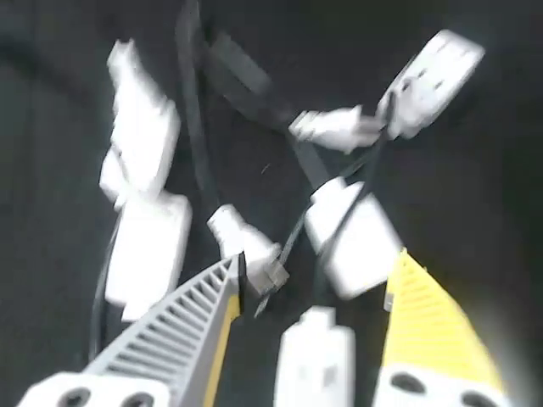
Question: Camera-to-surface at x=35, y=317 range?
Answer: About 19.2 cm.

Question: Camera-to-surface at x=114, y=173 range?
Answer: About 21.2 cm.

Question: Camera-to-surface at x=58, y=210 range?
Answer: About 21.3 cm.

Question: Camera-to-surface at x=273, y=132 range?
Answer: About 23.3 cm.

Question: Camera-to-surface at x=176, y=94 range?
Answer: About 24.4 cm.

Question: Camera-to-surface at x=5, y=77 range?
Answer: About 25.2 cm.

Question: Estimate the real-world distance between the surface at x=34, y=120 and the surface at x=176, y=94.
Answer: About 8.8 cm.

